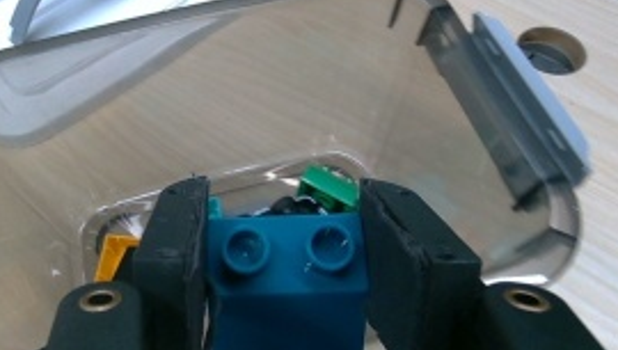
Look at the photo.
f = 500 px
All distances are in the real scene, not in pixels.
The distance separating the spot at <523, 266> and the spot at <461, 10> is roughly 304 millimeters.
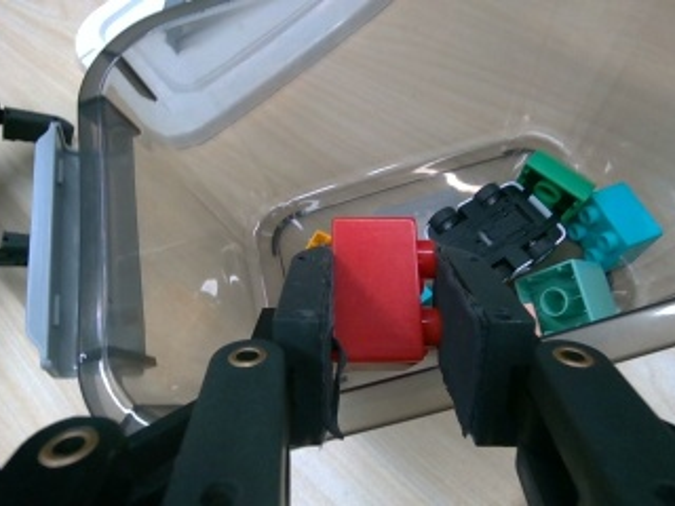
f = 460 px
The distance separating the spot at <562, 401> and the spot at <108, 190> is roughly 150 millimeters.
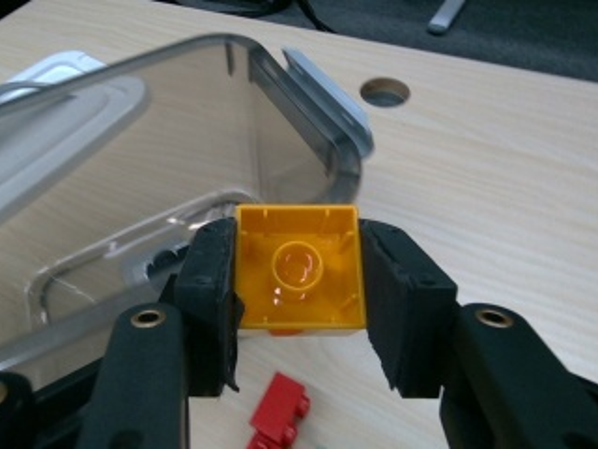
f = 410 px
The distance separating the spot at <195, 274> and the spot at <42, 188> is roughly 248 millimeters.
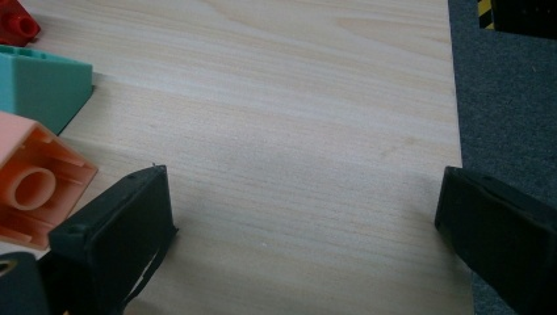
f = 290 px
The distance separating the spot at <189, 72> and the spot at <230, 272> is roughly 90 millimeters.
